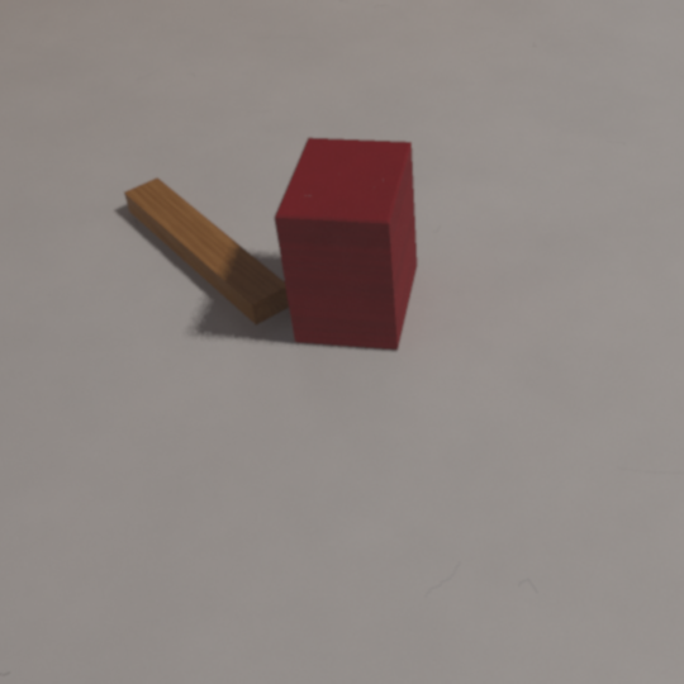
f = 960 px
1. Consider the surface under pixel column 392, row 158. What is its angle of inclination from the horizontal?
0°
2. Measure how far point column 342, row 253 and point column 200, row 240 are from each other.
4 inches
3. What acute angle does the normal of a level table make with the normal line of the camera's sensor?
47°
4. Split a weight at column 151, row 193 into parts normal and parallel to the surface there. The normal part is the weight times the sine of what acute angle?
90°
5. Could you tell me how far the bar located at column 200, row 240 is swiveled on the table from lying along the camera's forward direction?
32°
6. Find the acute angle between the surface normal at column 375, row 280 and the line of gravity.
90°
